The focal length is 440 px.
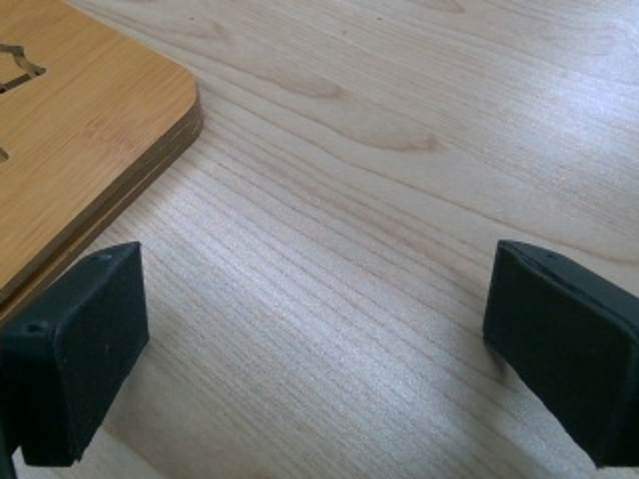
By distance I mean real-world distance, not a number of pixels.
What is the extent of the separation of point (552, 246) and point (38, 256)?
0.129 metres

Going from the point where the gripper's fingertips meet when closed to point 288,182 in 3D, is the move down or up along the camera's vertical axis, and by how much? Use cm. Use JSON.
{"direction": "up", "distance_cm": 2.2}

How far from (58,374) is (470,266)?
92 millimetres

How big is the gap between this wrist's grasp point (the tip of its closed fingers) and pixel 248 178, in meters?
0.031

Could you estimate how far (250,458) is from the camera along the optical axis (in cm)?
9.0

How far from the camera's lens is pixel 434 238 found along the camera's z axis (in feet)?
0.377

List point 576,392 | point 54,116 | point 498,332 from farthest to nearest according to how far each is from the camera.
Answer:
point 54,116, point 498,332, point 576,392

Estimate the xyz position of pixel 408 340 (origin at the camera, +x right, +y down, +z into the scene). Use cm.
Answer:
(2.0, 2.3, 10.3)

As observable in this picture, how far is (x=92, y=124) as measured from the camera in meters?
0.119

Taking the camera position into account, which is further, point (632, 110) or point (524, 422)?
point (632, 110)

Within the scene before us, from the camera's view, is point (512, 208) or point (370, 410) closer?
point (370, 410)

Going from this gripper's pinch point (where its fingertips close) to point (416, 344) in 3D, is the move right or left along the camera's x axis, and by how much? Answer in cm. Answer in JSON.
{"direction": "right", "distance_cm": 2.3}

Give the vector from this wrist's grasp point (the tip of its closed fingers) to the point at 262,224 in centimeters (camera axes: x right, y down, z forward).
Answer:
(-1.4, -1.0, 0.2)

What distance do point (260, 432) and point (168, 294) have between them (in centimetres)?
3.9

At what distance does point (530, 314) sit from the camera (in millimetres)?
78

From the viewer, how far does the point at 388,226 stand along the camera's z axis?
4.57 inches

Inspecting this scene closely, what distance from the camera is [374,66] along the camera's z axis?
0.142 m

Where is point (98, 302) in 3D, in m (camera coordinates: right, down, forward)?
(-0.036, 0.010, 0.068)

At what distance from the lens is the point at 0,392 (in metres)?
0.057

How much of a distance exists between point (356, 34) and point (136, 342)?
0.120m

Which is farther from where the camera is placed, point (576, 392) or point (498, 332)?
point (498, 332)

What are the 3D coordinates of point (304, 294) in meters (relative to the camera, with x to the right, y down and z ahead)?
(-0.004, 0.013, 0.107)

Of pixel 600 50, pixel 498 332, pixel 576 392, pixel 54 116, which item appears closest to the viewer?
pixel 576 392

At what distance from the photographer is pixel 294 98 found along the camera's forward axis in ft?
0.444

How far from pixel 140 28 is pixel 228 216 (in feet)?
0.283

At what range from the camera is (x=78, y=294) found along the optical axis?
0.216 ft

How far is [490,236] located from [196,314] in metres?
0.077
